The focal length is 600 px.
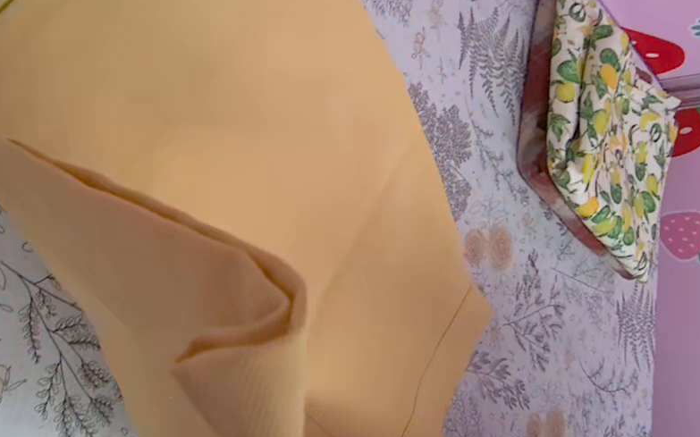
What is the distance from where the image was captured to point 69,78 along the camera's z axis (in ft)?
0.875

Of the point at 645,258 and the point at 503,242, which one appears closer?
the point at 503,242

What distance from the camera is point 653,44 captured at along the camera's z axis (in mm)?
871

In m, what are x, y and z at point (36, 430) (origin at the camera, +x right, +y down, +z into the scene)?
(-0.142, 0.088, 0.265)

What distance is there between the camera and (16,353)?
0.847 feet

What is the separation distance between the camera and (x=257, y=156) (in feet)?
1.153

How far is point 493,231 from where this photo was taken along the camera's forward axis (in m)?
0.554

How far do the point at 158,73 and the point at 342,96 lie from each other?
0.466 ft

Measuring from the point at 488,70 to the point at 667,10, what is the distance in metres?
0.392

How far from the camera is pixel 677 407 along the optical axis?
0.847 metres

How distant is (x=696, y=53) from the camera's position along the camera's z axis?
87.8 cm

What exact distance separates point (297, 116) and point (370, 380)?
172 millimetres

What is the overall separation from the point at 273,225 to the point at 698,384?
2.297ft

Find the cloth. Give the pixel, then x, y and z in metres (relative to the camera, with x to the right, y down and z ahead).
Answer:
[210,102], at (-0.080, -0.061, 0.327)

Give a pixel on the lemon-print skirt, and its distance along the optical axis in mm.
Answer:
(605,129), 558 mm

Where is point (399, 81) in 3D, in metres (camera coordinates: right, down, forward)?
(0.034, -0.097, 0.452)

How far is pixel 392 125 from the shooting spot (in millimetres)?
447

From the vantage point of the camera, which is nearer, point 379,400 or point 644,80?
point 379,400

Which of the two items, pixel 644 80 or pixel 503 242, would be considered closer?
pixel 503 242
